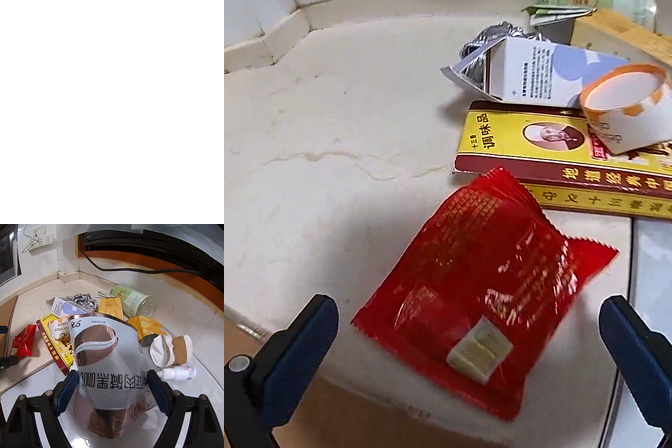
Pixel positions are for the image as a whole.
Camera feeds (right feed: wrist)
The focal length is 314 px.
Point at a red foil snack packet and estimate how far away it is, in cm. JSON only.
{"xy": [487, 288], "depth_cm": 12.2}
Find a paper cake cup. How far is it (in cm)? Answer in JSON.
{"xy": [629, 105], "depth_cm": 12.0}
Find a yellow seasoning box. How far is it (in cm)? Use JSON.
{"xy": [578, 171], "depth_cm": 14.1}
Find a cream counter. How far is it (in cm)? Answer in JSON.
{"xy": [289, 151], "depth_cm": 21.6}
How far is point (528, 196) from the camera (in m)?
0.13
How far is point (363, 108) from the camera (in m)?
0.23
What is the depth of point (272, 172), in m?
0.21
